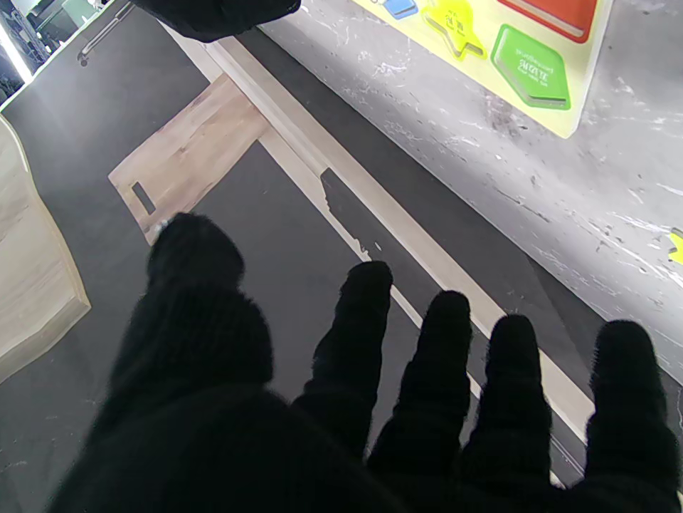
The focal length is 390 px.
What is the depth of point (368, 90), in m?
0.394
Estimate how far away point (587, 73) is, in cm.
15.8
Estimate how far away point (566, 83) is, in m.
0.172
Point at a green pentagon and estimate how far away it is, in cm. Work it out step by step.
Position in the image: (529, 66)
Edges: (492, 50), (569, 93)
Apparent size = √((569 − 492)² + (93 − 50)²) = 88 px
Real size ≈ 4.4 cm
Depth = focal length × real size / apparent size = 390 × 4.4 / 88 = 19.5 cm
